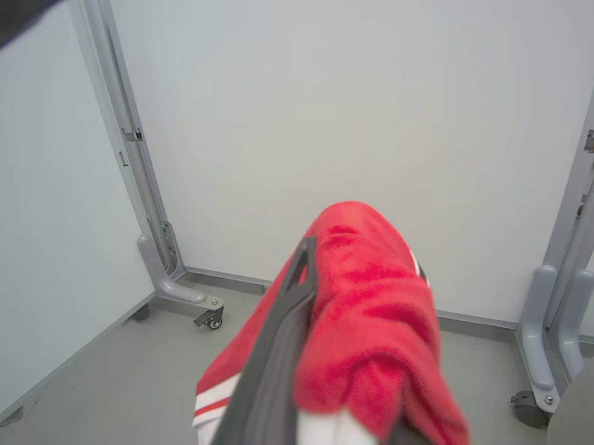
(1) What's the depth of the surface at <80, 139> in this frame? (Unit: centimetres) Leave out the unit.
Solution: 60.3
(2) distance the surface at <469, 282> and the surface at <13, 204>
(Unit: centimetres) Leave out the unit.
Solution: 86.4
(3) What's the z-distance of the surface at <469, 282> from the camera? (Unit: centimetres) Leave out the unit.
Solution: 61.7
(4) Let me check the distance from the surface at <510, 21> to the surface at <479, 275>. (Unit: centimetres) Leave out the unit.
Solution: 45.5
